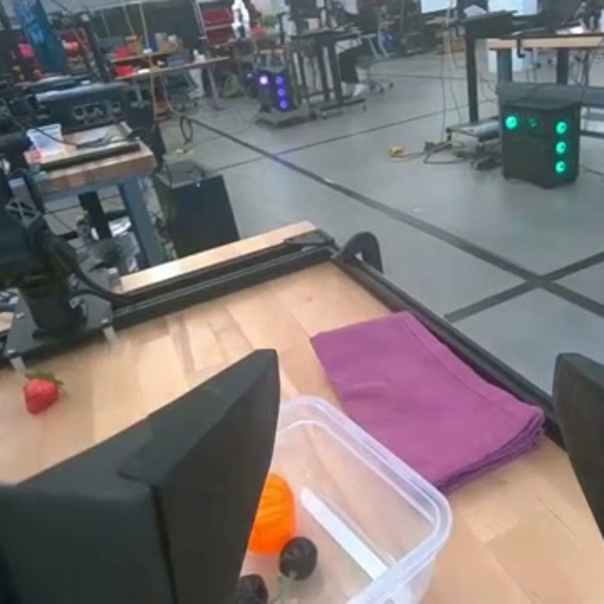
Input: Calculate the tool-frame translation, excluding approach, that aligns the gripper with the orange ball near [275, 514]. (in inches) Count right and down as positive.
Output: -2.7, 7.9
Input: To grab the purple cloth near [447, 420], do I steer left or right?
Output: right
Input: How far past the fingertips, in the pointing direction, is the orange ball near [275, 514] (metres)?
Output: 0.184
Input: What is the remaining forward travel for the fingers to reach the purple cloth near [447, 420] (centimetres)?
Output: 28.4
